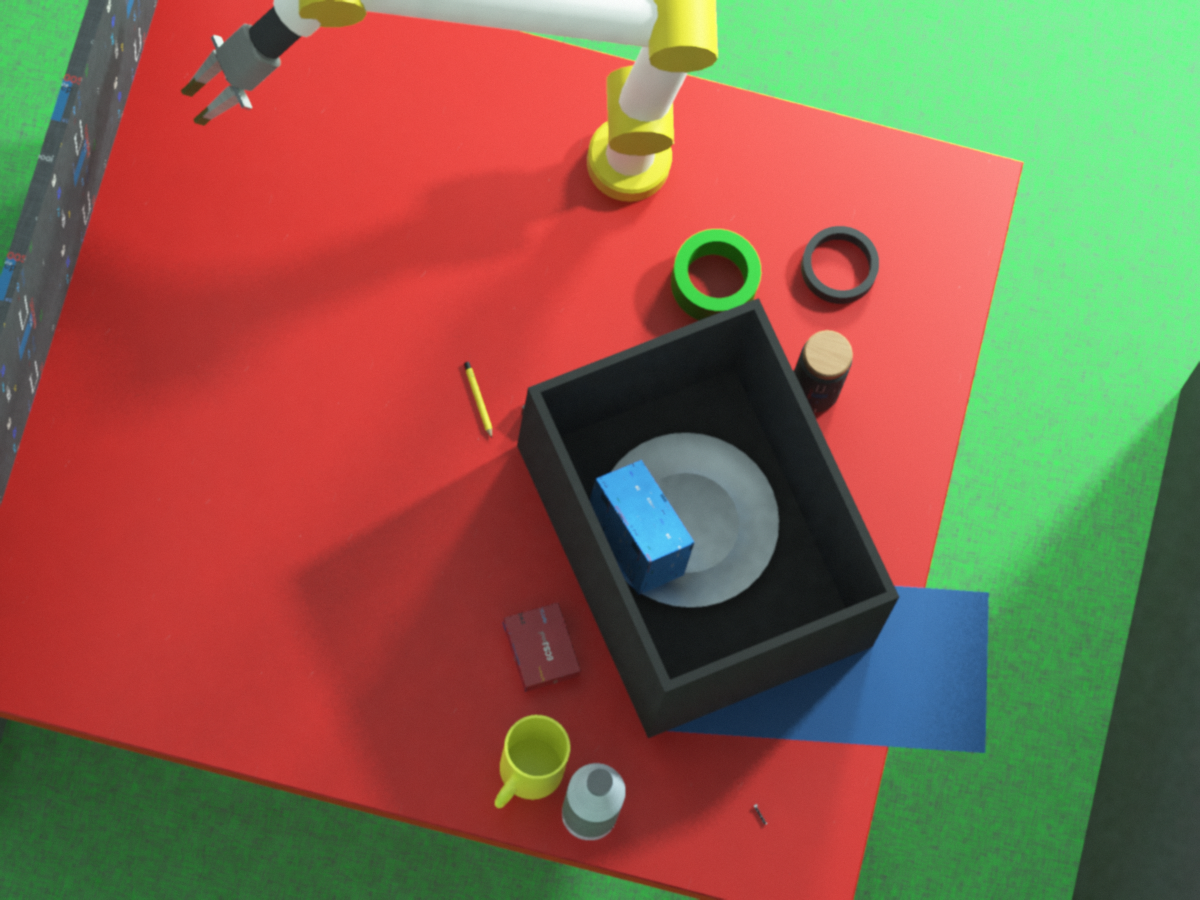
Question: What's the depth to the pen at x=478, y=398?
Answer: 5.01 m.

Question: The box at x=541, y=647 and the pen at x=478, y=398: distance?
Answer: 0.33 m.

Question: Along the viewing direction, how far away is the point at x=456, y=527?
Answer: 4.97 m.

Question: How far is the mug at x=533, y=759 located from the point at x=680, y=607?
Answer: 0.26 m.

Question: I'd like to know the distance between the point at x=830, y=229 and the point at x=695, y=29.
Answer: 0.50 m.

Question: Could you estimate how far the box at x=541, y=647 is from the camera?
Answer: 4.90 m.

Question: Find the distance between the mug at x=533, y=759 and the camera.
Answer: 4.88 m.

